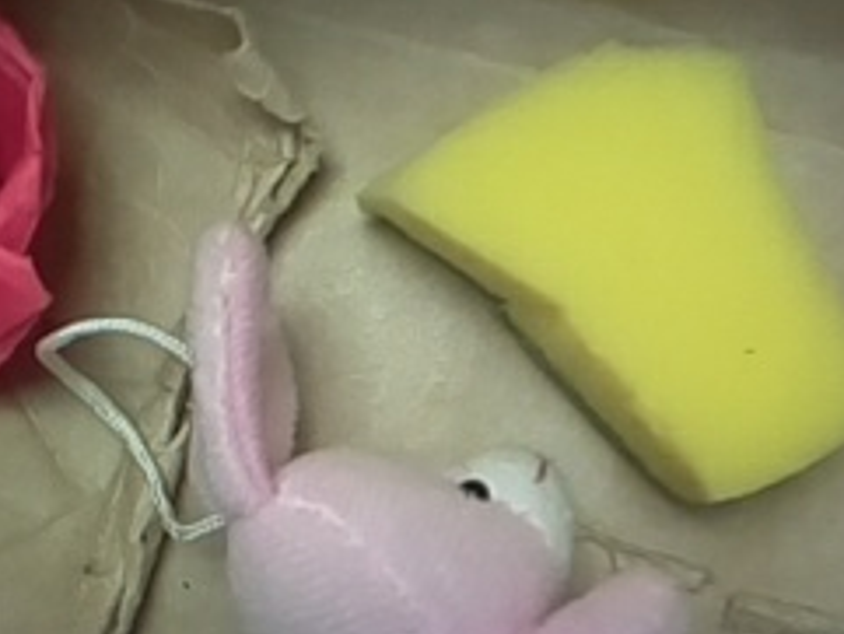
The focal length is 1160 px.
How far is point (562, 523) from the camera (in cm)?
13.5
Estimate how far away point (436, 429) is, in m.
0.159
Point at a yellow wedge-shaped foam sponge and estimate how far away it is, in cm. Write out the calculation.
Pixel: (607, 197)
Edge pixels: (526, 94), (773, 481)
Size in the image = sqrt((773 - 526)^2 + (481 - 94)^2) = 459 px
True size ≈ 5.3 cm
Depth = focal length * true size / size in the image = 1160 * 5.3 / 459 = 13.4 cm
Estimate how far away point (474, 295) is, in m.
0.160
